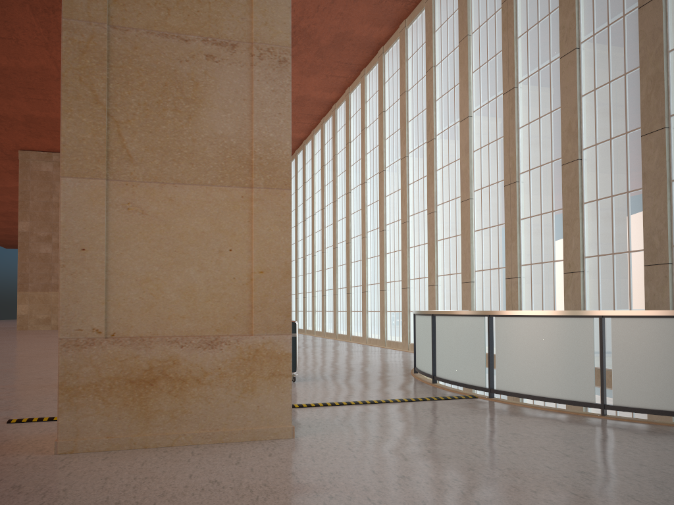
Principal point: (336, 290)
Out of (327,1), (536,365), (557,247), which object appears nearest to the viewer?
(536,365)

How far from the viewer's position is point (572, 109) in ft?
60.2

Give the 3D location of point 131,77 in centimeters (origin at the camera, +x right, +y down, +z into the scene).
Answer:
(-274, -285, 777)

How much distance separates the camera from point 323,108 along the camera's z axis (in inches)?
1764

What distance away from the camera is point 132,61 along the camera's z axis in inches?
306

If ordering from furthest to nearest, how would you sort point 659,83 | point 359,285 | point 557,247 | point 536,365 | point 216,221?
point 359,285, point 557,247, point 659,83, point 536,365, point 216,221

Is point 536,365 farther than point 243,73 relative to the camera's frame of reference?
Yes

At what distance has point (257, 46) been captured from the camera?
8.25m

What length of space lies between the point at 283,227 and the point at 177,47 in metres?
2.83

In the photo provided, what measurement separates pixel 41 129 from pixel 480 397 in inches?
1967

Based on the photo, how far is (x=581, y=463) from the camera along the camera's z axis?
22.2 feet

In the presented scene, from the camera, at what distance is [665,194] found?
1494 cm

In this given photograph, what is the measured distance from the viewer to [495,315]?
11.5 m

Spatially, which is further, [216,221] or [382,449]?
[216,221]

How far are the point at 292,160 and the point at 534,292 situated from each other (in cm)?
4174

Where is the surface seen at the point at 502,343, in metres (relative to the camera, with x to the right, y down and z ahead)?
(3.23, 1.03, 11.38)

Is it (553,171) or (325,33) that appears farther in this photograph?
(325,33)

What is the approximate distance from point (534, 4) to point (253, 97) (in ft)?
54.1

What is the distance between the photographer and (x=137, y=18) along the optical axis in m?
7.82

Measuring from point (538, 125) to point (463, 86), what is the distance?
5.89 metres

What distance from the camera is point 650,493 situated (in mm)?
5662

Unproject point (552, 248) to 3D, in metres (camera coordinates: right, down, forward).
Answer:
(7.21, -1.40, 19.49)

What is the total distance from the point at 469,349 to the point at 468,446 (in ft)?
16.0
